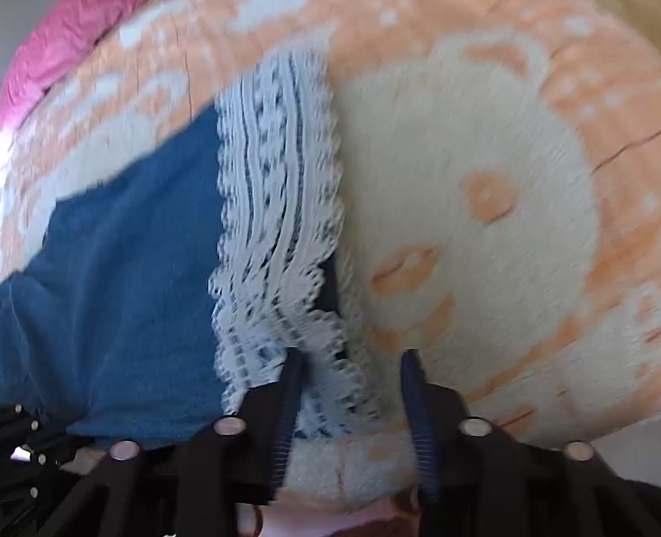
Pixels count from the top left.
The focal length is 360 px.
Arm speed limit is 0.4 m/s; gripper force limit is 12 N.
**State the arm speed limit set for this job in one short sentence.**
The arm speed limit is 0.4 m/s.

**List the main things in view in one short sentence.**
A blue garment or cloth with white trim, an orange and cream patterned blanket, a bright pink item and a black gripper are in view.

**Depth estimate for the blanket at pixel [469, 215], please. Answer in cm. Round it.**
~14cm

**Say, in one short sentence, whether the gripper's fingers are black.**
Yes, the gripper's fingers are black.

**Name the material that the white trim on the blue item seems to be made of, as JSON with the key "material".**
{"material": "lace"}

